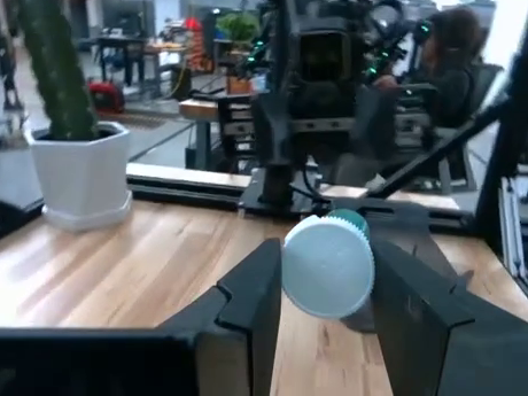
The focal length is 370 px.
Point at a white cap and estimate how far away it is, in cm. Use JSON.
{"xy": [328, 274], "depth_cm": 9.6}
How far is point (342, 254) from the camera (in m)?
0.10
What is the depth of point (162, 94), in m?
5.16
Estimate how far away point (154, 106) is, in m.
5.06
